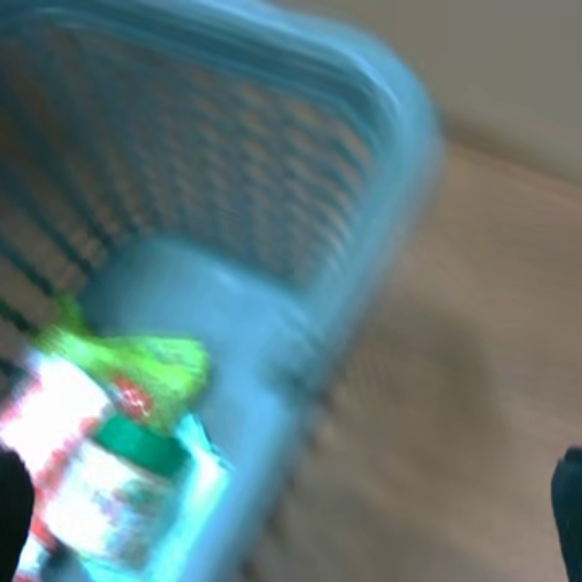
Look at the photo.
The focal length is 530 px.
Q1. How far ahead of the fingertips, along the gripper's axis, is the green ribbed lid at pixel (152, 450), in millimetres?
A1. 197 mm

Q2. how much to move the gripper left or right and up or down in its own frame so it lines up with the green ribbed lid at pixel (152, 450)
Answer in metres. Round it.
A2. 0.10 m left, 0.18 m down

